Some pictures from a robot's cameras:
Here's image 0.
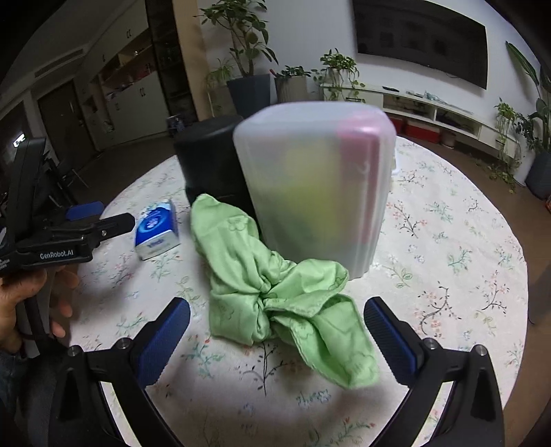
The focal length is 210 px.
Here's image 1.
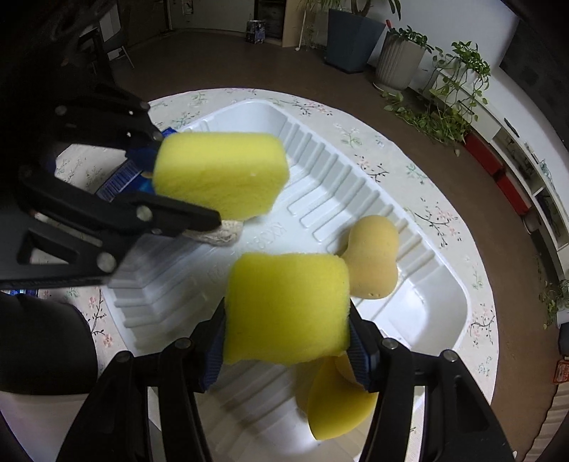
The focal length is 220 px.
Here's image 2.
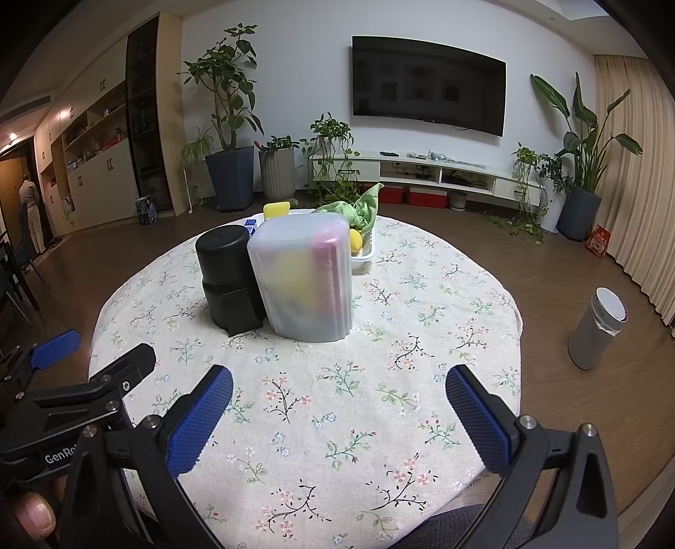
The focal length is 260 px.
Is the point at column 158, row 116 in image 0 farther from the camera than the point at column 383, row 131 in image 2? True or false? True
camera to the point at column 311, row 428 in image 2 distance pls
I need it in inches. 8.3 inches
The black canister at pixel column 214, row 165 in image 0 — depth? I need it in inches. 6.2 inches
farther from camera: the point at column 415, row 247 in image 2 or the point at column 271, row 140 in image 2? The point at column 271, row 140 in image 2
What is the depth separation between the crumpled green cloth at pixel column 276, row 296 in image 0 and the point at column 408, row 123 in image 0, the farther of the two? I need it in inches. 51.0 inches
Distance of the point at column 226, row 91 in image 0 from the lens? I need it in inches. 74.1 inches
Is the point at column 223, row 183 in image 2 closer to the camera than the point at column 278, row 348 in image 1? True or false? False
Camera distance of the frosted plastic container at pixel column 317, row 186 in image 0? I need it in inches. 4.7 inches
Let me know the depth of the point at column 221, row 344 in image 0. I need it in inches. 5.7 inches
